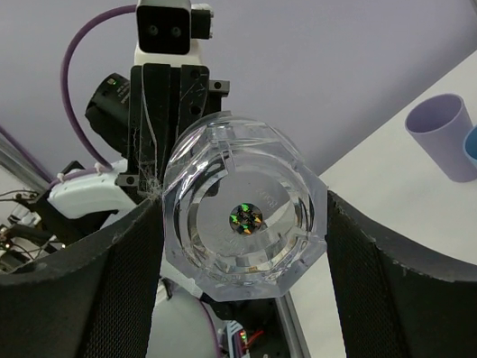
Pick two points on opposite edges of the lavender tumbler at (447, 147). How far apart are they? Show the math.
Actual size ≈ 14.1 cm
Edge pixels: (428, 99), (461, 181)
Apparent size = √((461 - 428)² + (181 - 99)²) = 88 px
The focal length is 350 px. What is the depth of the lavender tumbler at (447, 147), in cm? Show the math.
Depth = focal length · actual size / apparent size = 350 · 14.1 / 88 = 56.1 cm
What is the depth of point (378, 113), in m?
0.868
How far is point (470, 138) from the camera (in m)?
0.451
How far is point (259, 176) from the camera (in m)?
0.126
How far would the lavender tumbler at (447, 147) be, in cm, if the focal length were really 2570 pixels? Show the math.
Depth = focal length · actual size / apparent size = 2570 · 14.1 / 88 = 411.8 cm
